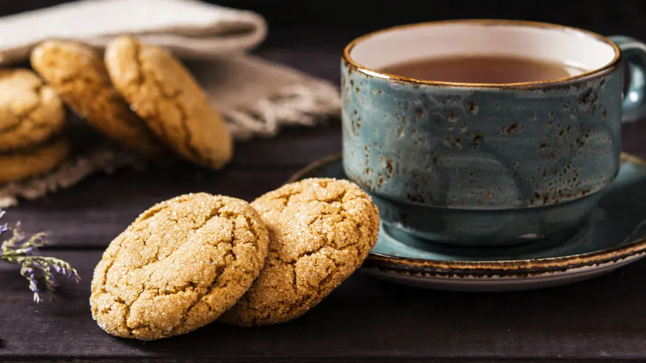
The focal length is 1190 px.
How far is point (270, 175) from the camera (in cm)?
48.9
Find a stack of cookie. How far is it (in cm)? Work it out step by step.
Pixel: (231, 259)
Opposite edges: (89, 299), (378, 218)
Apparent size = sqrt((378 - 89)^2 + (299 - 218)^2) = 300 px
Actual size ≈ 8.4 cm
Depth = focal length * actual size / apparent size = 1190 * 8.4 / 300 = 33.3 cm
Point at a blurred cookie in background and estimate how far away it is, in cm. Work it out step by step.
Pixel: (93, 94)
Opposite edges: (41, 43), (156, 157)
Apparent size = sqrt((156 - 41)^2 + (157 - 43)^2) = 162 px
Actual size ≈ 6.4 cm
Depth = focal length * actual size / apparent size = 1190 * 6.4 / 162 = 47.0 cm
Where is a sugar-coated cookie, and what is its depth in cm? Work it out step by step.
Pixel: (178, 266)
Opposite edges: (93, 317), (259, 216)
Apparent size = sqrt((259 - 93)^2 + (317 - 216)^2) = 194 px
Actual size ≈ 5.4 cm
Depth = focal length * actual size / apparent size = 1190 * 5.4 / 194 = 33.1 cm
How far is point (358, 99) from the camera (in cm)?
36.6
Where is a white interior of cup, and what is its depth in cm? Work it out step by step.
Pixel: (484, 45)
Opposite edges: (354, 45), (612, 46)
Apparent size = sqrt((612 - 354)^2 + (46 - 45)^2) = 258 px
Actual size ≈ 8.8 cm
Depth = focal length * actual size / apparent size = 1190 * 8.8 / 258 = 40.6 cm
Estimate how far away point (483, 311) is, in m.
0.353
